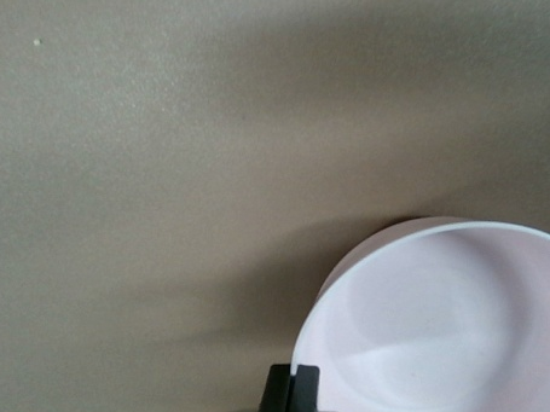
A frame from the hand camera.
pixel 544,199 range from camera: 17 cm
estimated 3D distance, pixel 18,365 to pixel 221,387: 9 cm
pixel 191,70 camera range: 17 cm
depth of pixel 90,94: 17 cm
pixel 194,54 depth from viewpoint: 17 cm
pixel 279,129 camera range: 17 cm
